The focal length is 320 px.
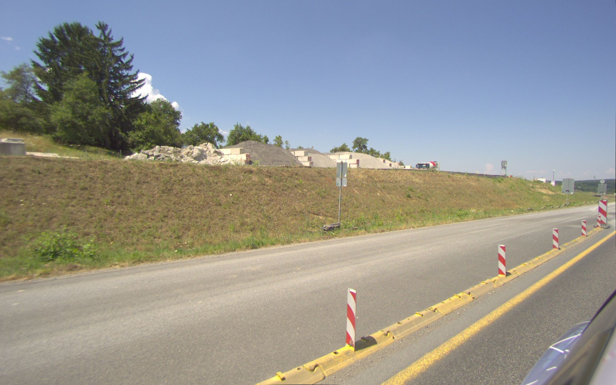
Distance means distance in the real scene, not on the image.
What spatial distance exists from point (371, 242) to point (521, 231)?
6.60 m

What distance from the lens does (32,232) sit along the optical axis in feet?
27.6

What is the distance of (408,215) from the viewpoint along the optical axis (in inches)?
742

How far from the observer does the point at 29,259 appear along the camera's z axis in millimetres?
6814

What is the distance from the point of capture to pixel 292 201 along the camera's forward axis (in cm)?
1507

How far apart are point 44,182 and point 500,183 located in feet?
143

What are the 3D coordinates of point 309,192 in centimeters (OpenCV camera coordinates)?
(27, 20, 1640)

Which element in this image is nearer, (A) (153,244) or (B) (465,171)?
(A) (153,244)

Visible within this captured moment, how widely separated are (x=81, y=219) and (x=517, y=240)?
1317 cm

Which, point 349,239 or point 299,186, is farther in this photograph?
point 299,186

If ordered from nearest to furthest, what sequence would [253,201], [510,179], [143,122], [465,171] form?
[253,201] → [465,171] → [510,179] → [143,122]

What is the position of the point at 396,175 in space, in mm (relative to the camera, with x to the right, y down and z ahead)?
(7303, -1047, 25232)

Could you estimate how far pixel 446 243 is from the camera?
30.0ft

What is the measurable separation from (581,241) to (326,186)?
1106cm

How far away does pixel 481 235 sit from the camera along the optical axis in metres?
10.6

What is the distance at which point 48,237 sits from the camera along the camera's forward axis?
7.48 m

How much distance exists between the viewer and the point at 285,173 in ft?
56.4

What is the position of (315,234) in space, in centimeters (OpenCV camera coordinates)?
(41, 152, 1105)

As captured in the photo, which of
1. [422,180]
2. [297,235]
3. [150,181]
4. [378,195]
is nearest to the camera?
[297,235]

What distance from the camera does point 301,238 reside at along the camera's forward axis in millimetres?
10287

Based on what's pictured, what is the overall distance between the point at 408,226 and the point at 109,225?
11341 millimetres

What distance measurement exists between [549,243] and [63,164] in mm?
15472

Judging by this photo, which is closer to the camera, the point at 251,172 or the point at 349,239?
the point at 349,239
